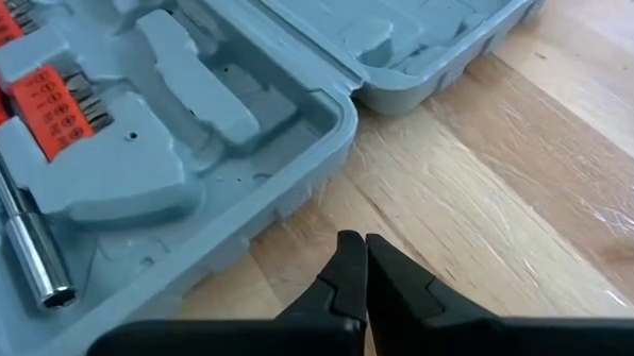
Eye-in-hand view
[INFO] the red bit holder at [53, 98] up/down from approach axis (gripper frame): Up: 43 mm.
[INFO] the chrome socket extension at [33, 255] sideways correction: Left: 99 mm.
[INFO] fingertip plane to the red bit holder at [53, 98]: 40 mm.
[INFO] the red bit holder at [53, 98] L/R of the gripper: Left.
